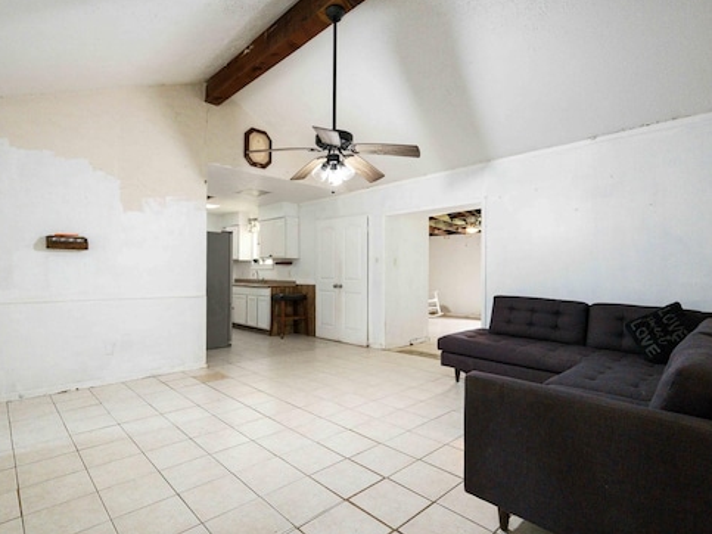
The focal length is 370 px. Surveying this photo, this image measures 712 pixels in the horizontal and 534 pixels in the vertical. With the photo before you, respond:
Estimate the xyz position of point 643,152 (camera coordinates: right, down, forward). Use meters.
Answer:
(2.61, -1.03, 3.59)

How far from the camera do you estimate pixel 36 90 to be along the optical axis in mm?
3373

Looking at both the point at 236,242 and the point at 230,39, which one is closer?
the point at 230,39

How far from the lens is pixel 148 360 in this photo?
4060mm

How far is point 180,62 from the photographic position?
12.5 feet

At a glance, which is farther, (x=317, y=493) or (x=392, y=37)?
(x=392, y=37)

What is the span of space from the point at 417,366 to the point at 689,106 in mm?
3544

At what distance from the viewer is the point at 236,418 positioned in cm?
296

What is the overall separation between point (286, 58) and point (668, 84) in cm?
343

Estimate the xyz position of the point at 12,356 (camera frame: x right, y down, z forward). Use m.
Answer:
(-3.20, 0.83, 3.25)

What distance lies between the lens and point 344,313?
244 inches

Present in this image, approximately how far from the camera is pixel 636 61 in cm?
310

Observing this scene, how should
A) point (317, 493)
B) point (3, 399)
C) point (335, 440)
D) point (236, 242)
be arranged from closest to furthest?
point (317, 493) → point (335, 440) → point (3, 399) → point (236, 242)

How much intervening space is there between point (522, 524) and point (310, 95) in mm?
4442

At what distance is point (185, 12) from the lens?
2931mm

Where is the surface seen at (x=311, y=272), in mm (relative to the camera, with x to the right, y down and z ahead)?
(-852, 114, 6872)

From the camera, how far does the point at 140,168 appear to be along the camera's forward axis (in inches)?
160

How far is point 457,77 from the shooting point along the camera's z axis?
3673 millimetres

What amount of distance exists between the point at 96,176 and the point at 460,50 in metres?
3.76

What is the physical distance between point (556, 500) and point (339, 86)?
415cm

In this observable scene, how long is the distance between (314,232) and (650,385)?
17.5 ft

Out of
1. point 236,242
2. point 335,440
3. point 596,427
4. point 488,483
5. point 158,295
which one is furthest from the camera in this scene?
point 236,242

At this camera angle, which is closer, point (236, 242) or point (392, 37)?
point (392, 37)
